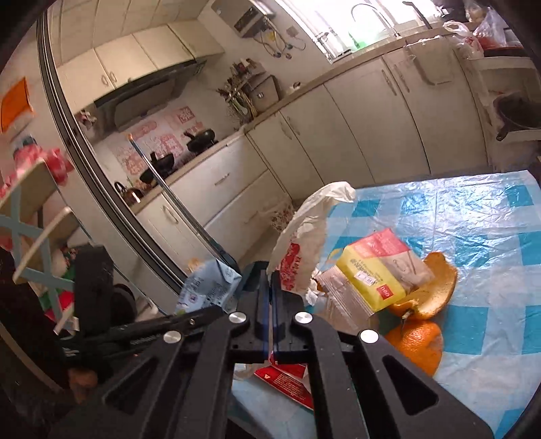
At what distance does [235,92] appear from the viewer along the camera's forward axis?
65.52 inches

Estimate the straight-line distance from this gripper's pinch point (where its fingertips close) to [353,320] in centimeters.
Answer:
9.4

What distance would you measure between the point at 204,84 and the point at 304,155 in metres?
1.49

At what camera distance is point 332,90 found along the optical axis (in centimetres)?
90.2

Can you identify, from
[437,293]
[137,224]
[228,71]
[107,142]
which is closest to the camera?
[437,293]

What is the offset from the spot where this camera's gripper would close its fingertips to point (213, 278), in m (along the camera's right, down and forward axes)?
(-0.069, 0.026, 0.108)

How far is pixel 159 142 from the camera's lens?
1.56 metres

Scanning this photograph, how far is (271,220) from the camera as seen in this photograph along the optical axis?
4.423ft

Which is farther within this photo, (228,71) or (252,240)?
(228,71)

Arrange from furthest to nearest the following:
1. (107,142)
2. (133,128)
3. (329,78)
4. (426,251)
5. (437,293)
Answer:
1. (133,128)
2. (107,142)
3. (329,78)
4. (426,251)
5. (437,293)

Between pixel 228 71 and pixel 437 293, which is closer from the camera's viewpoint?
pixel 437 293

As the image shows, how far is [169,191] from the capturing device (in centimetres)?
95.8

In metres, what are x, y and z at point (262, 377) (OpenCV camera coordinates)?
(-0.011, 0.198, 0.221)

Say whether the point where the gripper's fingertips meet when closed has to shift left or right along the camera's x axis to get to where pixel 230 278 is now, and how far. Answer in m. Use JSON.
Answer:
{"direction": "left", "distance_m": 0.051}

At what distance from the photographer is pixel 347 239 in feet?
1.21

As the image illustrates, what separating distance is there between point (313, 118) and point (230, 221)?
84.8 centimetres

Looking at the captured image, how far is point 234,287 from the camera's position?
246 millimetres

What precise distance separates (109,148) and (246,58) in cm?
147.4

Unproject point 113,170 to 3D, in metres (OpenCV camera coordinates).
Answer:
(-1.312, -0.474, 1.323)

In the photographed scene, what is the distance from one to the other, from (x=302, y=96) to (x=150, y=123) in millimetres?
1378

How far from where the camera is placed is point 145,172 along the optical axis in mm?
1231

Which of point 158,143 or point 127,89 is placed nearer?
point 127,89

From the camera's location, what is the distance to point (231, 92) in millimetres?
1707

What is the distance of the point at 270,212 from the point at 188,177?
56.7 centimetres

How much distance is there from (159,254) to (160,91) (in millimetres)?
1577

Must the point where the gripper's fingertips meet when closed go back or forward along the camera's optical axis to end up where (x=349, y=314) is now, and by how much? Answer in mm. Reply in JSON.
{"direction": "forward", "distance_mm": 40}

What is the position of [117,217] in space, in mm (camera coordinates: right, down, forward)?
(-452, -27, 491)
